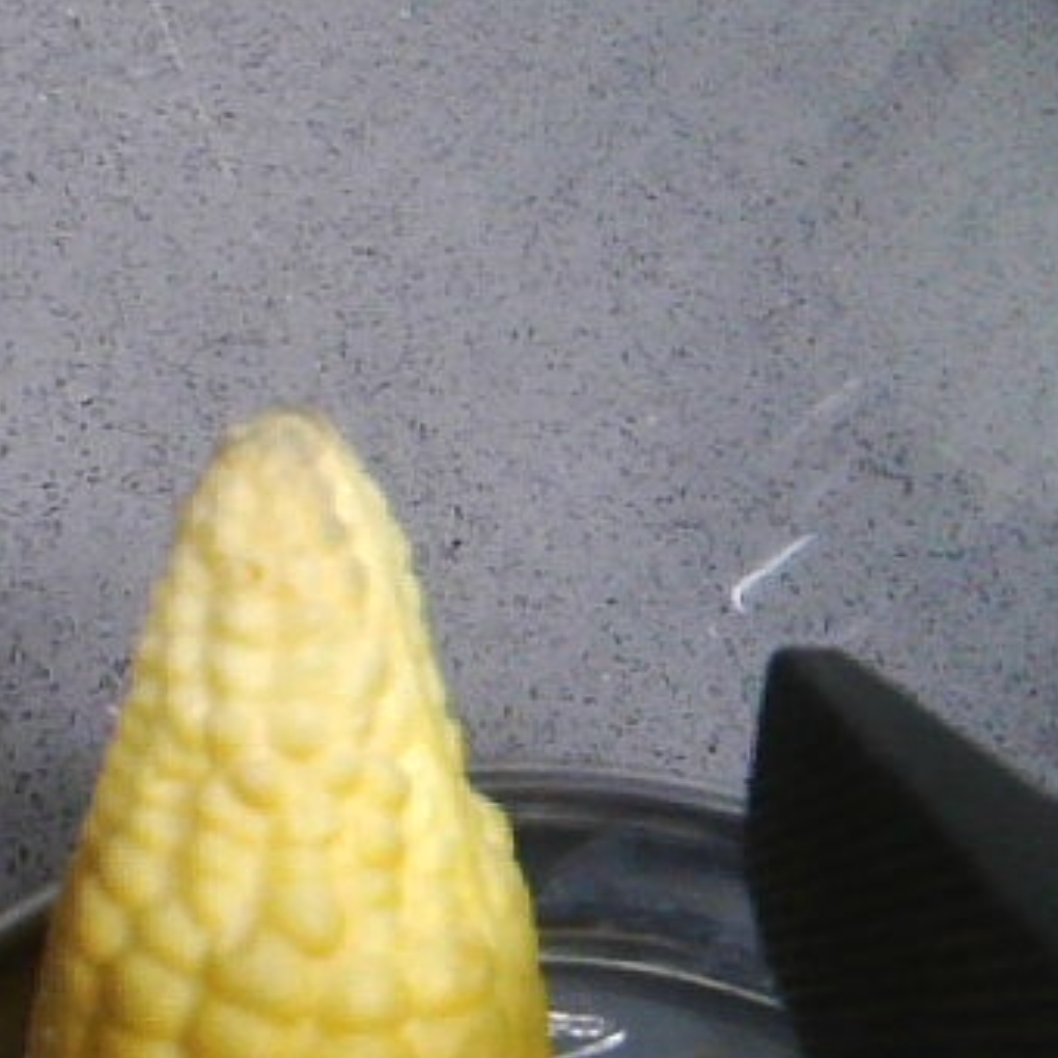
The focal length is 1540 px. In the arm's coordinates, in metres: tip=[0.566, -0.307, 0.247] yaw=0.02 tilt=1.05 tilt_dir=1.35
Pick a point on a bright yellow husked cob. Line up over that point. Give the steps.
Bright yellow husked cob: at (294, 997)
Where the gripper would land: (309, 761)
Gap right in the picture ~ -0.007 m
Gap up in the picture ~ -0.021 m
Picture right, in the arm's axes = (cos(yaw), sin(yaw)) = (cos(0.02), sin(0.02)) = (1.000, 0.020)
Picture up, in the arm's axes = (-sin(yaw), cos(yaw)) = (-0.020, 1.000)
Move = gap right * picture right + gap up * picture up = -0.007 * (1.000, 0.020) + (-0.021) * (-0.020, 1.000) = (-0.007, -0.021) m
New position = tip + move = (0.566, -0.307) + (-0.007, -0.021) = (0.559, -0.328) m
Distance to move = sqrt((-0.007)**2 + (-0.021)**2) = 0.022 m
Already lined up (within 0.02 m)? 0.022 >= 0.02, so no
